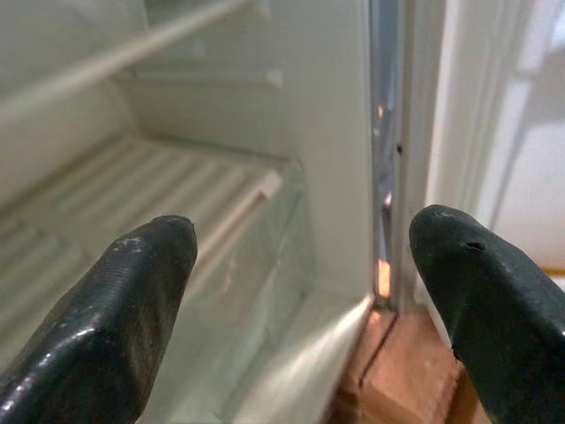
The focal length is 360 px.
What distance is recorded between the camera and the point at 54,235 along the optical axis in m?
0.35

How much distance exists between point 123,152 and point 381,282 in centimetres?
38.6

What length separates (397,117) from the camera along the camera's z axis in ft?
1.03

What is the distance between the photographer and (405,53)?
277 mm

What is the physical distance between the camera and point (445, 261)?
8.2 centimetres

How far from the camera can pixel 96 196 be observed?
0.39 m

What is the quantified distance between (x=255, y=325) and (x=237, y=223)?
0.491 ft

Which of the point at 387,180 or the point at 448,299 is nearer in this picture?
the point at 448,299

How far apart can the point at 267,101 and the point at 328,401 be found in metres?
0.35

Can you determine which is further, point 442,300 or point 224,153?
point 224,153

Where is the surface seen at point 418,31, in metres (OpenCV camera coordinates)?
(0.098, -0.133, 0.260)

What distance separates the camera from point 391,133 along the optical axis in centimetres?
33.7

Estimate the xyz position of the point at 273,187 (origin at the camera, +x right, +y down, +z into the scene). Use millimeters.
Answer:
(-12, -26, 373)

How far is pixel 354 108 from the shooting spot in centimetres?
33.3

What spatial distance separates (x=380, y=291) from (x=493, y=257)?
18.85 inches

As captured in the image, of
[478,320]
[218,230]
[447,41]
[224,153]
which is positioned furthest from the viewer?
[224,153]

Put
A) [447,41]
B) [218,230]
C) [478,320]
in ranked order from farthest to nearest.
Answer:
[218,230] → [447,41] → [478,320]

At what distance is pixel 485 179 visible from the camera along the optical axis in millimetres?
337

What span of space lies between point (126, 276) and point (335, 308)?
1.573 feet

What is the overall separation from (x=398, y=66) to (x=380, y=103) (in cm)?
4.0

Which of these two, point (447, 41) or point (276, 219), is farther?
point (276, 219)

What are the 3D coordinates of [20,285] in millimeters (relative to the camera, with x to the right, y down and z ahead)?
(-228, 63, 310)

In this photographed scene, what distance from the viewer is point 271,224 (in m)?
0.39
